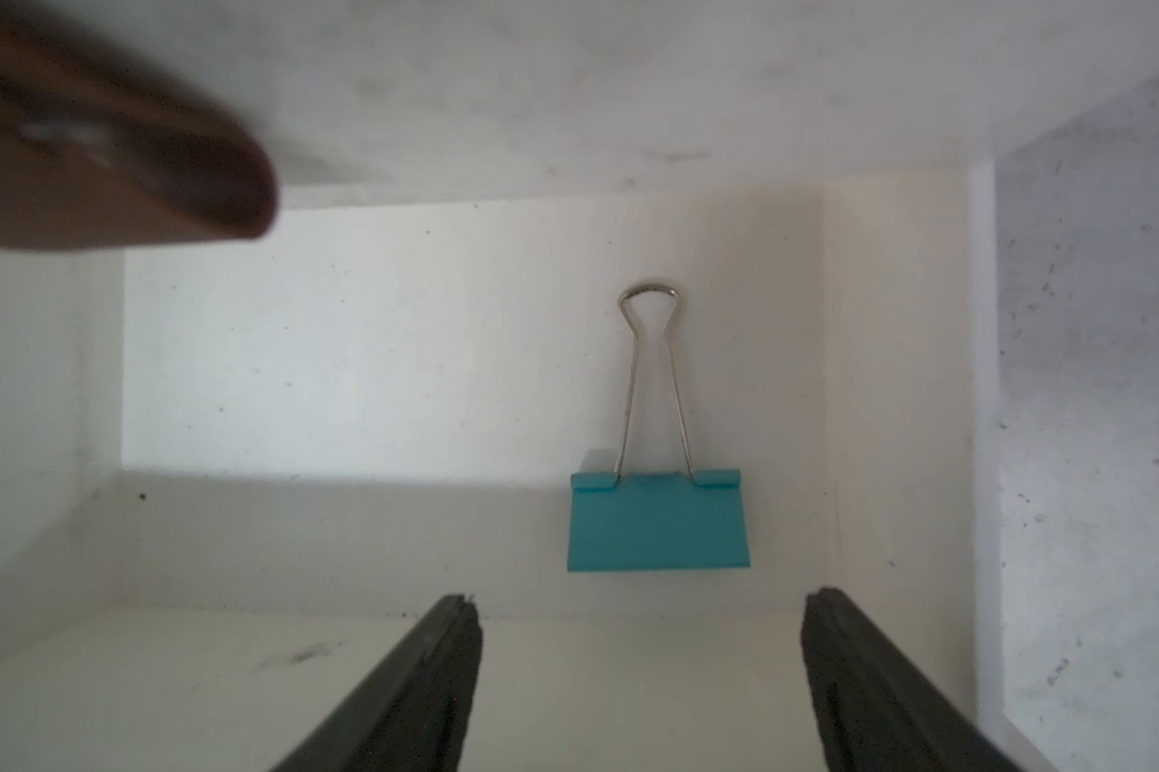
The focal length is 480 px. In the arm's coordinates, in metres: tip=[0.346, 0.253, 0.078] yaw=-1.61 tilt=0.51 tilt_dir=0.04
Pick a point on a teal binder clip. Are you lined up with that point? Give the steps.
Teal binder clip: pixel (647, 522)
Where the gripper would land: (644, 544)
Error right in the image ~ 0.001 m
Error up in the image ~ 0.005 m
Image right, in the arm's axes = (cos(yaw), sin(yaw)) = (cos(-1.61), sin(-1.61)) = (-0.039, -0.999)
Image up, in the arm's axes = (-sin(yaw), cos(yaw)) = (0.999, -0.039)
Move = error right * image right + error up * image up = 0.001 * (-0.039, -0.999) + 0.005 * (0.999, -0.039) = (0.005, -0.001) m
New position = tip + move = (0.346, 0.253) + (0.005, -0.001) = (0.351, 0.252) m
Distance to move = sqrt(0.005**2 + (-0.001)**2) = 0.005 m
Lined up (within 0.02 m)? 0.005 < 0.02, so yes
